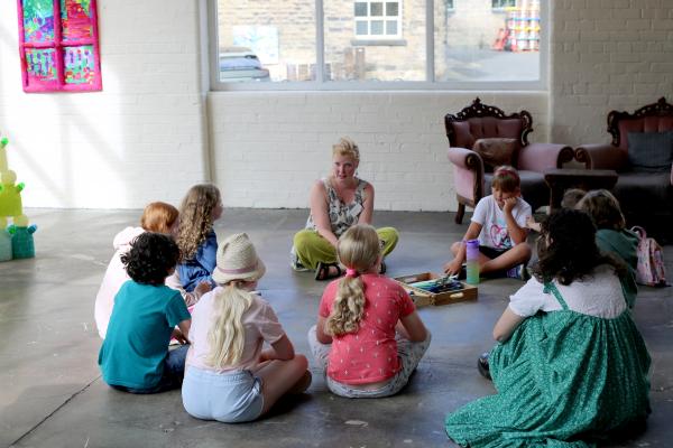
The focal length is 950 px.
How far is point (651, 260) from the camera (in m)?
5.992
